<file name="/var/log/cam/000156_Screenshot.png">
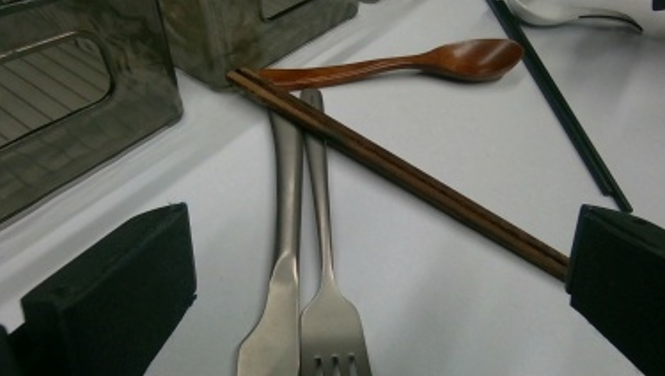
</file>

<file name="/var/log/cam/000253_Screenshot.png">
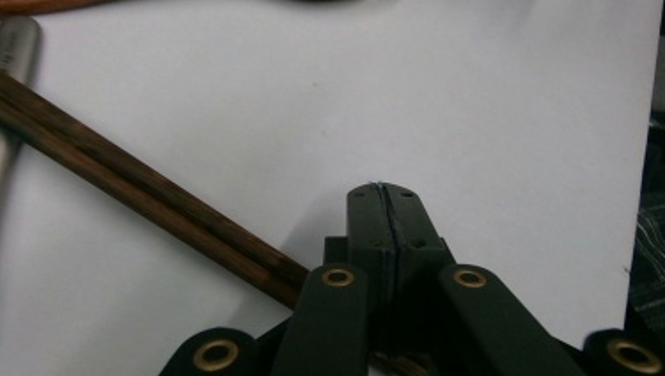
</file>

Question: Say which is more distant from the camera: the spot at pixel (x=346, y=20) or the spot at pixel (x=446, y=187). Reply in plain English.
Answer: The spot at pixel (x=346, y=20) is farther.

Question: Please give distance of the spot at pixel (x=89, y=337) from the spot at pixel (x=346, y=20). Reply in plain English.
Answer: Close to 143 mm.

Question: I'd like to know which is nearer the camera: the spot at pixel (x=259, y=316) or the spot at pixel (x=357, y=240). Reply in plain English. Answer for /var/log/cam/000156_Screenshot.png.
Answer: The spot at pixel (x=259, y=316), I think.

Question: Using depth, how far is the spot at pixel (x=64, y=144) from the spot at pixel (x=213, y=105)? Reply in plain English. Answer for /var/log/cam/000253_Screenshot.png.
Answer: I'd say 45 mm.

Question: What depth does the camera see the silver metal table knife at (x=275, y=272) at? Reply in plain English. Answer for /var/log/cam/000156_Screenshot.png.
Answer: It's 153 mm away.

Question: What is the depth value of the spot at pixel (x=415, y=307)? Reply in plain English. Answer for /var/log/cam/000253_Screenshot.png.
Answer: 77 mm, roughly.

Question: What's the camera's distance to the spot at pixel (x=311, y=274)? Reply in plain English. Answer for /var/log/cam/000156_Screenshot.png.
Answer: 158 mm or so.

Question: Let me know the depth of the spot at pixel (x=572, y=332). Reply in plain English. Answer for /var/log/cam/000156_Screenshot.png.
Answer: Around 150 mm.

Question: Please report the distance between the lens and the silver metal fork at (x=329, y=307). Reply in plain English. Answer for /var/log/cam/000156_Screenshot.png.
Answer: Approximately 148 mm.

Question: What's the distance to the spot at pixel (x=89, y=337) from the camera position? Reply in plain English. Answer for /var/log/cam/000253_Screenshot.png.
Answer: Looks like 97 mm.

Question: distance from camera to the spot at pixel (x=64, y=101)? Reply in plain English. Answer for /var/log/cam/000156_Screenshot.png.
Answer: It's 205 mm away.

